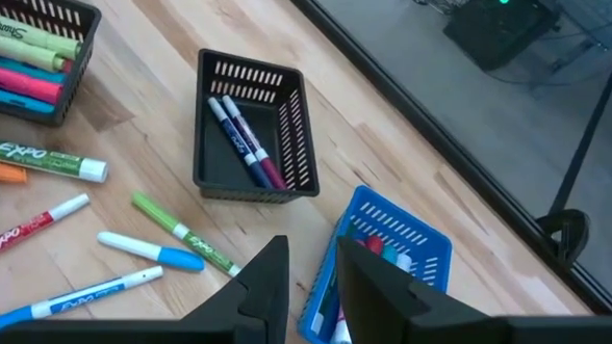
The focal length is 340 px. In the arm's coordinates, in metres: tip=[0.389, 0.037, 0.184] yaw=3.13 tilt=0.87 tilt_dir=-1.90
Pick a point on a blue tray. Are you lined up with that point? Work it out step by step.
Blue tray: pixel (375, 217)
Going straight down, the gripper lands at: (208, 312)
Error right in the picture: about 0.154 m
Error up in the picture: about 0.095 m
Picture right, in the arm's axes = (cos(yaw), sin(yaw)) = (cos(3.13), sin(3.13)) = (-1.000, 0.012)
Picture up, in the arm's axes = (-sin(yaw), cos(yaw)) = (-0.012, -1.000)
Move = error right * picture right + error up * picture up = 0.154 * (-1.000, 0.012) + 0.095 * (-0.012, -1.000) = (-0.155, -0.093) m
Goal = tip + move = (0.389, 0.037) + (-0.155, -0.093) = (0.234, -0.056) m
Distance to move = sqrt((-0.155)^2 + (-0.093)^2) = 0.181 m
Lined up (within 0.02 m)? 0.181 >= 0.02, so no
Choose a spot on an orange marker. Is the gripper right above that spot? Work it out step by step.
Orange marker: pixel (0, 172)
Going straight down, the gripper lands at: (208, 312)
Error right in the picture: about -0.173 m
Error up in the picture: about 0.096 m
Picture right, in the arm's axes = (cos(yaw), sin(yaw)) = (cos(3.13), sin(3.13)) = (-1.000, 0.012)
Picture up, in the arm's axes = (-sin(yaw), cos(yaw)) = (-0.012, -1.000)
Move = error right * picture right + error up * picture up = -0.173 * (-1.000, 0.012) + 0.096 * (-0.012, -1.000) = (0.172, -0.098) m
Goal = tip + move = (0.389, 0.037) + (0.172, -0.098) = (0.561, -0.061) m
Distance to move = sqrt(0.172^2 + (-0.098)^2) = 0.198 m
Lined up (within 0.02 m)? 0.198 >= 0.02, so no
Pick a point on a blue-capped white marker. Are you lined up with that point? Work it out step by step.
Blue-capped white marker: pixel (169, 256)
Going straight down, the gripper lands at: (208, 312)
Error right in the picture: about -0.037 m
Error up in the picture: about 0.042 m
Picture right, in the arm's axes = (cos(yaw), sin(yaw)) = (cos(3.13), sin(3.13)) = (-1.000, 0.012)
Picture up, in the arm's axes = (-sin(yaw), cos(yaw)) = (-0.012, -1.000)
Move = error right * picture right + error up * picture up = -0.037 * (-1.000, 0.012) + 0.042 * (-0.012, -1.000) = (0.036, -0.042) m
Goal = tip + move = (0.389, 0.037) + (0.036, -0.042) = (0.425, -0.005) m
Distance to move = sqrt(0.036^2 + (-0.042)^2) = 0.055 m
Lined up (within 0.02 m)? 0.055 >= 0.02, so no
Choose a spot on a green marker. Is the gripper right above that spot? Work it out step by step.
Green marker: pixel (144, 202)
Going straight down, the gripper lands at: (208, 312)
Error right in the picture: about -0.065 m
Error up in the picture: about 0.087 m
Picture right, in the arm's axes = (cos(yaw), sin(yaw)) = (cos(3.13), sin(3.13)) = (-1.000, 0.012)
Picture up, in the arm's axes = (-sin(yaw), cos(yaw)) = (-0.012, -1.000)
Move = error right * picture right + error up * picture up = -0.065 * (-1.000, 0.012) + 0.087 * (-0.012, -1.000) = (0.064, -0.088) m
Goal = tip + move = (0.389, 0.037) + (0.064, -0.088) = (0.453, -0.051) m
Distance to move = sqrt(0.064^2 + (-0.088)^2) = 0.109 m
Lined up (within 0.02 m)? 0.109 >= 0.02, so no
